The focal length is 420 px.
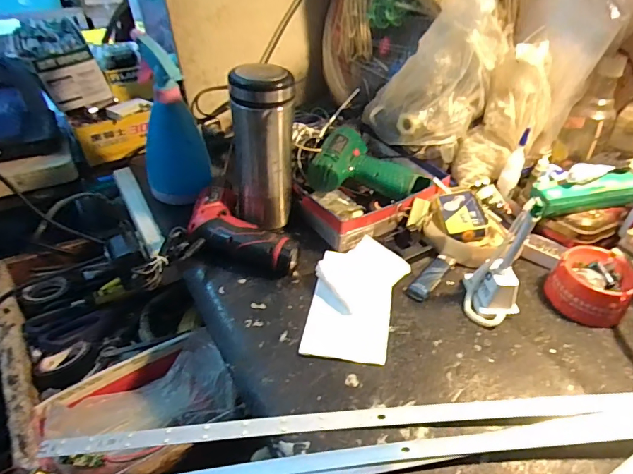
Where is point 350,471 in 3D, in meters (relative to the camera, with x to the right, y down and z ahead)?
(0.027, 0.187, 0.335)

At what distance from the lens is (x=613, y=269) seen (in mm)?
464

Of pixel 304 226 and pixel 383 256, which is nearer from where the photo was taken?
pixel 383 256

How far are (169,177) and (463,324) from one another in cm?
40.9

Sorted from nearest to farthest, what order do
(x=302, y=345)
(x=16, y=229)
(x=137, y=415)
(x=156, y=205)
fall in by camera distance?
(x=302, y=345) < (x=137, y=415) < (x=156, y=205) < (x=16, y=229)

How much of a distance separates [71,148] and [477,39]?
1.986 ft

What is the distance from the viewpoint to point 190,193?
583 millimetres

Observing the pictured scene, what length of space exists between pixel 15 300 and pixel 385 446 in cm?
50.8

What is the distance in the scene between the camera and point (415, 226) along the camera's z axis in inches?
21.11

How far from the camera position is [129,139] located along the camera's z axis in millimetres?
693

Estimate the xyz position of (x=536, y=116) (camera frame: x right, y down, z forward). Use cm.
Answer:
(29.6, -16.2, 54.8)

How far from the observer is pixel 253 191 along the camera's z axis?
1.749 feet

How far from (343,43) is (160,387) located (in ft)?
1.897

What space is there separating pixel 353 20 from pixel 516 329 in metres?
0.513

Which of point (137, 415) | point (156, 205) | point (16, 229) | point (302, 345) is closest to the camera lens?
point (302, 345)

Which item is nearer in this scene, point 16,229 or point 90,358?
point 90,358

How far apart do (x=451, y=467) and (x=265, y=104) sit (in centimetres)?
39.2

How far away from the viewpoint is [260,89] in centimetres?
45.8

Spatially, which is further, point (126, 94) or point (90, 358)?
point (126, 94)

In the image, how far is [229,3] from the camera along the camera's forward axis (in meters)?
0.615

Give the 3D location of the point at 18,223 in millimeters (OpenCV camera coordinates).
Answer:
(-463, -20, 694)

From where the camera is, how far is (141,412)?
18.62 inches

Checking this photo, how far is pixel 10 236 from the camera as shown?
68.1 centimetres
